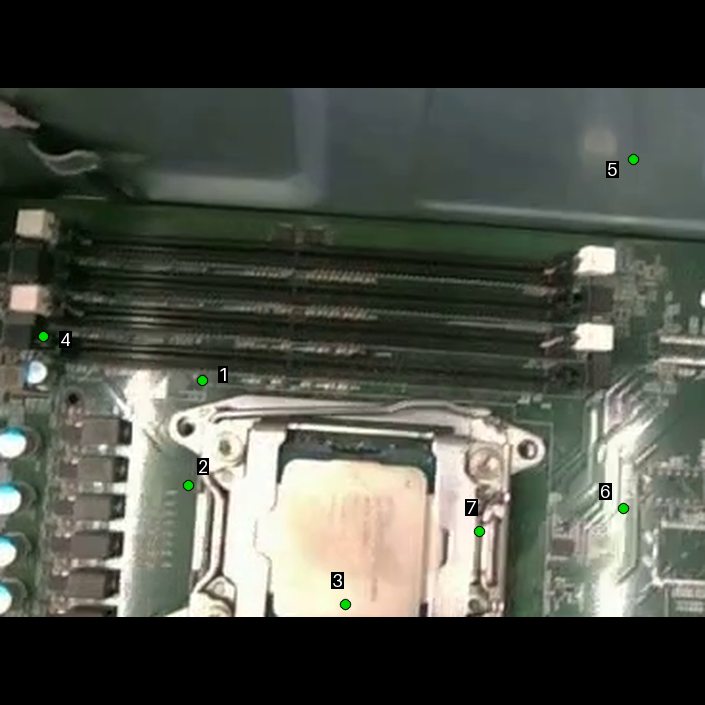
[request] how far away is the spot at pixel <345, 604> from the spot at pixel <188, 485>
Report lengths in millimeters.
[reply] 53 millimeters
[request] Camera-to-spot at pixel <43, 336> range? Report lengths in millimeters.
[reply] 198 millimeters
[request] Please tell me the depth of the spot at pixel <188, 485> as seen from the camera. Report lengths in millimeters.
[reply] 205 millimeters
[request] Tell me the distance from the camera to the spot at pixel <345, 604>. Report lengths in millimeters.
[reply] 193 millimeters
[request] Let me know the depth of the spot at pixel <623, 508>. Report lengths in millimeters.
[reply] 207 millimeters
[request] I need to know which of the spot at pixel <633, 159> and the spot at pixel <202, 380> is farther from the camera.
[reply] the spot at pixel <202, 380>
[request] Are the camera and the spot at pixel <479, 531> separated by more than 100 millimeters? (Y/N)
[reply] Y
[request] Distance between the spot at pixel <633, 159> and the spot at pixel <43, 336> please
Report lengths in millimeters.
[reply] 152 millimeters
